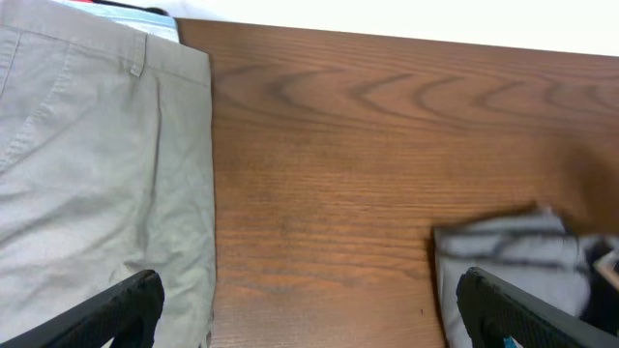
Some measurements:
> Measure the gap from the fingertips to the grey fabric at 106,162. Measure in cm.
about 29.6 cm
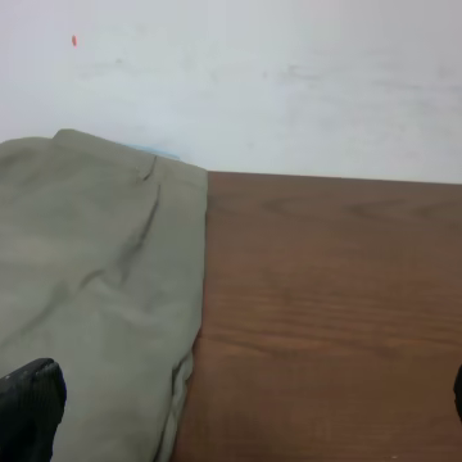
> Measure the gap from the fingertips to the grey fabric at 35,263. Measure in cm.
about 28.1 cm
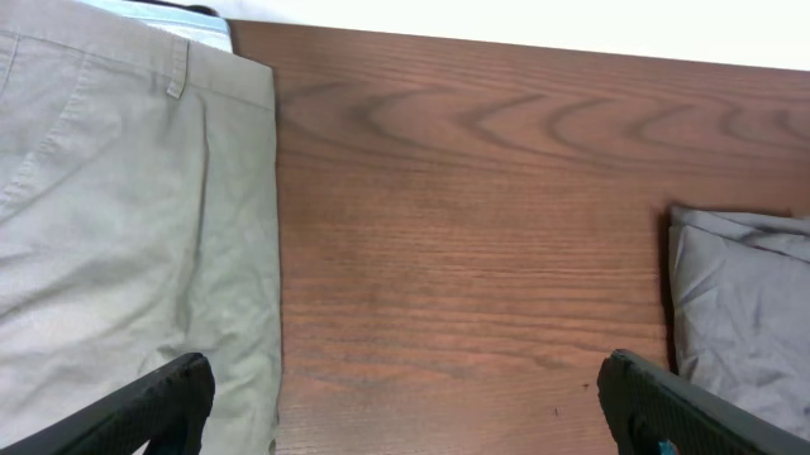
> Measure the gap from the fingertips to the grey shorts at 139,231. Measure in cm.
about 28.2 cm
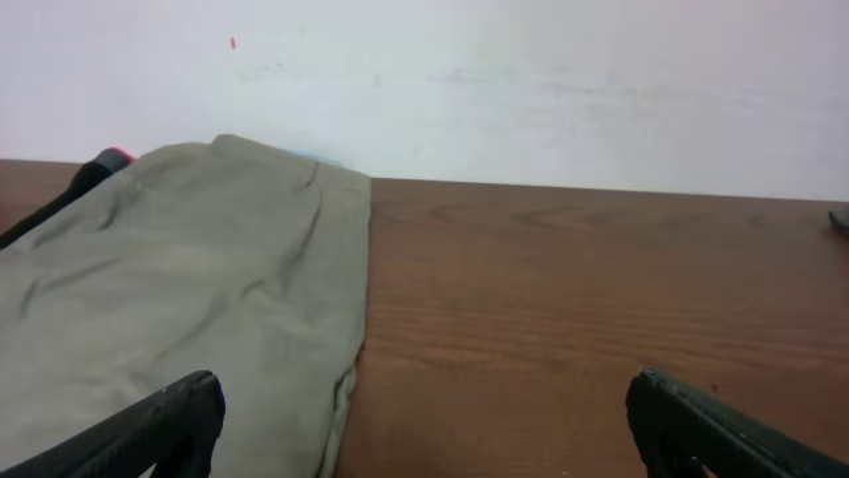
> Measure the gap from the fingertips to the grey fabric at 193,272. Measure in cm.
about 28.1 cm
